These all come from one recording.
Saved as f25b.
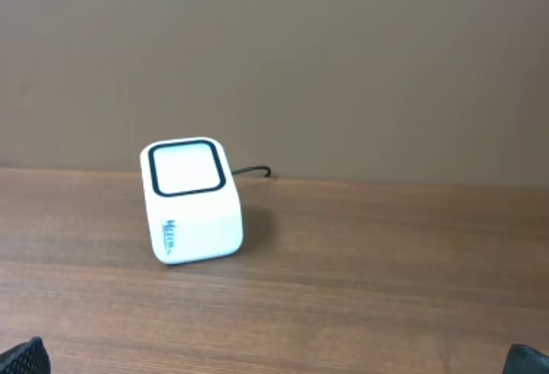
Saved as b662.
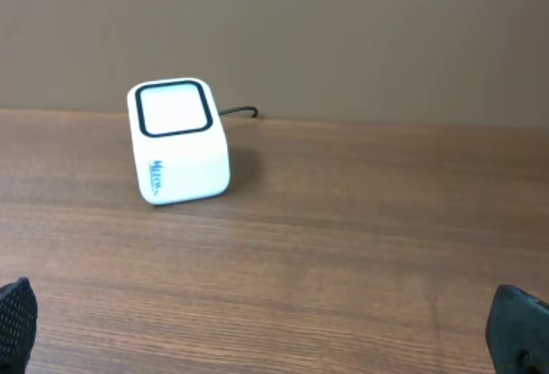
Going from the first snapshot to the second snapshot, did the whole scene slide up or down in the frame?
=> up
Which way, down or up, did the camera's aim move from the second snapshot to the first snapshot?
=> up
